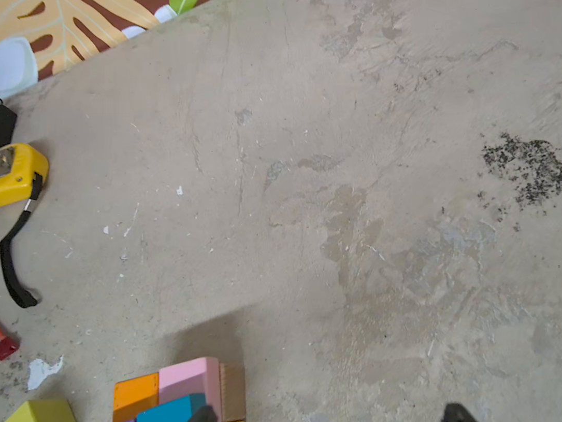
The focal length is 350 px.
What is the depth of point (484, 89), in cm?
28.0
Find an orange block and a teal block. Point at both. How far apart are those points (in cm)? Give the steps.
Orange block: pixel (137, 393), depth ≈ 19.8 cm
Teal block: pixel (161, 421), depth ≈ 17.4 cm
Difference across the image ≈ 2.5 cm
Depth difference = 19.8 - 17.4 = 2.4 cm
Straight-line distance = √(difference across the image² + depth difference²) = √(2.5² + 2.4²) = 3.5 cm
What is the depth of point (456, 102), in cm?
28.1
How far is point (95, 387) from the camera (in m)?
0.252
